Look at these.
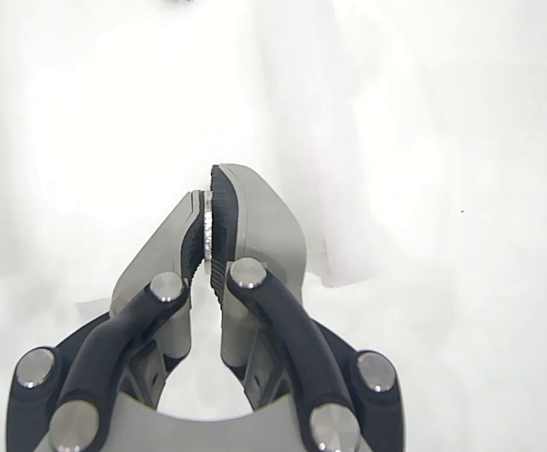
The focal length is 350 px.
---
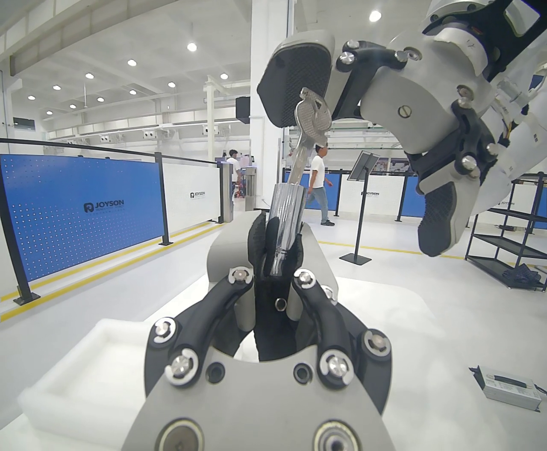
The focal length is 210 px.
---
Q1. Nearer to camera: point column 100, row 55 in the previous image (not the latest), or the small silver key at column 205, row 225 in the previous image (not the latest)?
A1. The small silver key at column 205, row 225 in the previous image (not the latest).

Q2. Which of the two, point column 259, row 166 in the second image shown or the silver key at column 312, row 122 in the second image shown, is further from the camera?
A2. Point column 259, row 166 in the second image shown.

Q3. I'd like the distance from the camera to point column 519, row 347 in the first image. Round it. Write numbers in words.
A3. Twenty-six centimetres.

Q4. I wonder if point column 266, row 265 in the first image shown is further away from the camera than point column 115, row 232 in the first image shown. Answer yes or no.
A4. No.

